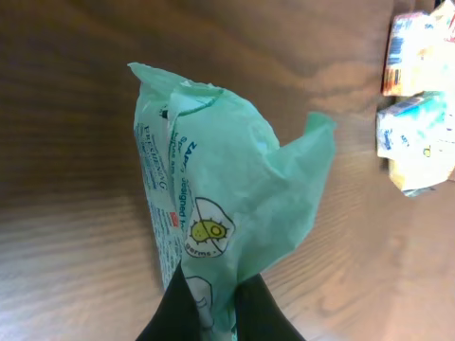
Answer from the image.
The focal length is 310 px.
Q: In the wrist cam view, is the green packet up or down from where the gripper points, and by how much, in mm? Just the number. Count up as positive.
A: 39
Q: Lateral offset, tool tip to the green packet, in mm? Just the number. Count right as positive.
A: 6
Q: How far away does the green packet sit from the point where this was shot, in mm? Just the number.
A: 70
